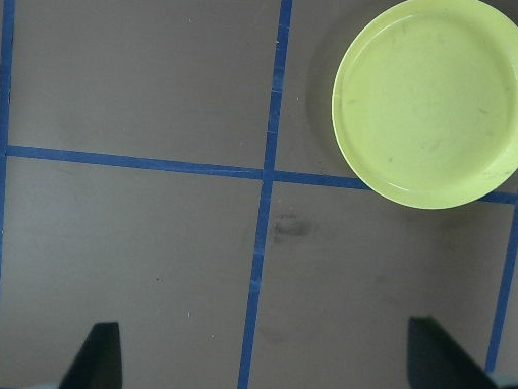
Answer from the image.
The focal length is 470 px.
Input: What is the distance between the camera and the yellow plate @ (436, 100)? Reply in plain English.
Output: From where the picture was taken, the yellow plate @ (436, 100) is about 16.6 inches away.
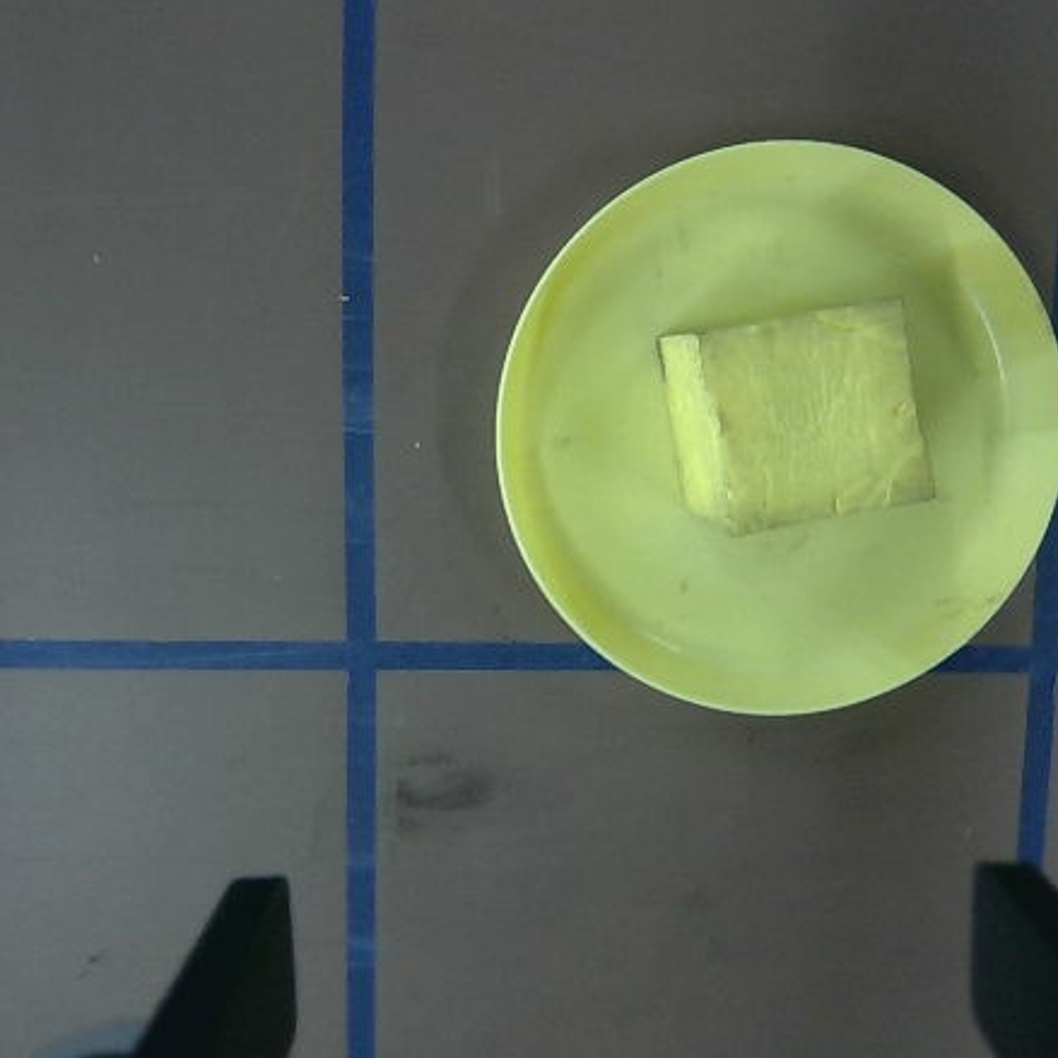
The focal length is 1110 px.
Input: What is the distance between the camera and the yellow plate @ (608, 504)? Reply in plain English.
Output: From where the picture was taken, the yellow plate @ (608, 504) is about 14.6 inches away.
